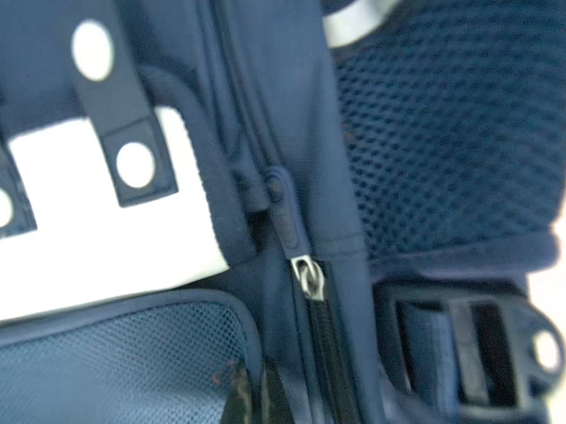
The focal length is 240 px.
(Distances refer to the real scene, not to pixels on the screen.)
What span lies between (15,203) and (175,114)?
59 millimetres

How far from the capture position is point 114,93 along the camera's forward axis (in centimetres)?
6.5

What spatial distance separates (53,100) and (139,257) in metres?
0.05

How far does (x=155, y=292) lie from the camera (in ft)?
0.26

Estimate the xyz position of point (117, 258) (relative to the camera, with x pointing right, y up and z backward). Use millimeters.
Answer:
(-56, -15, -73)

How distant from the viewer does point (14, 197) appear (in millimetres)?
66

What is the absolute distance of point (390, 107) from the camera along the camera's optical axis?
0.222 ft

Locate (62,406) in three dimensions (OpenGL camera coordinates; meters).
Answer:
(-0.088, -0.072, -0.079)

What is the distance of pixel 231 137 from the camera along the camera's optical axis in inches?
2.89

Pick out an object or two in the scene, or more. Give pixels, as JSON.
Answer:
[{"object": "zipper", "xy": [309, 275]}]

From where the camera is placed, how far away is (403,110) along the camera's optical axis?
0.218 ft

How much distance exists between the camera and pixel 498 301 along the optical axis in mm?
63

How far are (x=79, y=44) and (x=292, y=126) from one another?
0.207 ft

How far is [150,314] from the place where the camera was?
81 millimetres

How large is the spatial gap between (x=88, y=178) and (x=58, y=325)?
0.05 metres
